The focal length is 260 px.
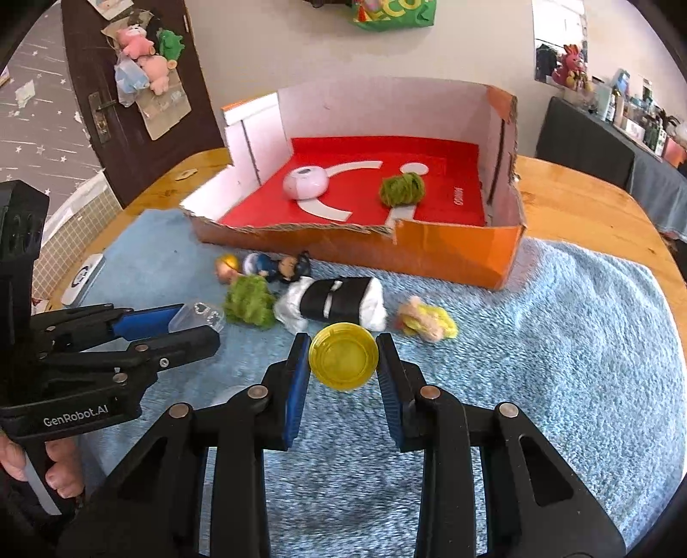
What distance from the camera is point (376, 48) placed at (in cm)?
85.5

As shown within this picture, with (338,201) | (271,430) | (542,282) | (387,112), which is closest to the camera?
(271,430)

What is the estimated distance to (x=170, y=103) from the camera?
96.0cm

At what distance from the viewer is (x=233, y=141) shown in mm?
258

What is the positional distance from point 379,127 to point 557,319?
0.288 meters

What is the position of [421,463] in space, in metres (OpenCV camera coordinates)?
(0.038, 0.090, 0.098)

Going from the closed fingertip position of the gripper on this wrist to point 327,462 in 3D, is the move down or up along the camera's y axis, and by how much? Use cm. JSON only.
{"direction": "down", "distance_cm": 5.6}

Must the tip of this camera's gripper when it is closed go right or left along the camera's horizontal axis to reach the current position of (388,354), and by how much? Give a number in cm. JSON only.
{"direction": "right", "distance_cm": 1.8}

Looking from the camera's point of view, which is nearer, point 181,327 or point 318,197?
point 181,327

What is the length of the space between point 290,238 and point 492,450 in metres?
0.161

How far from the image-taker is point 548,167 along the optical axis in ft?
0.949

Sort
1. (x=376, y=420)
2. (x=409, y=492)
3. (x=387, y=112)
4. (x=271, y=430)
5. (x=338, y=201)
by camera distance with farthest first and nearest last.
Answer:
(x=387, y=112) > (x=338, y=201) > (x=376, y=420) > (x=409, y=492) > (x=271, y=430)

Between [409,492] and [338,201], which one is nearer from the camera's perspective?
[409,492]

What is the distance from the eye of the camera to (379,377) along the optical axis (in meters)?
0.102

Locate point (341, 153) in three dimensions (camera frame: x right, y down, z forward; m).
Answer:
(0.001, -0.164, 0.336)

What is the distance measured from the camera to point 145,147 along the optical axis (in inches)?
36.75

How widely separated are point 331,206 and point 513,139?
173mm

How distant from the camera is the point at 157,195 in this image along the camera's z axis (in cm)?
41.0

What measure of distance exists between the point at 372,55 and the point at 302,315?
4.132 ft

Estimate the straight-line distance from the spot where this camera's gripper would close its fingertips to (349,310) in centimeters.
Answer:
2.3

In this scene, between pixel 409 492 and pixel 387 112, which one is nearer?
pixel 409 492

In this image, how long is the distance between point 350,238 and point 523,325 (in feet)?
0.403

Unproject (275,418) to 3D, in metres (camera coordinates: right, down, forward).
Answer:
(-0.020, 0.044, 0.070)

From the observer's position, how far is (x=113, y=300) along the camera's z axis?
0.694 feet

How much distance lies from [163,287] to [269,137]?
230 millimetres

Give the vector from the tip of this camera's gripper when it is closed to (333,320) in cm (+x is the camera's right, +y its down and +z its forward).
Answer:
(-0.5, -1.1, 1.9)

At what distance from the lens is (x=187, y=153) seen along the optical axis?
122.0cm
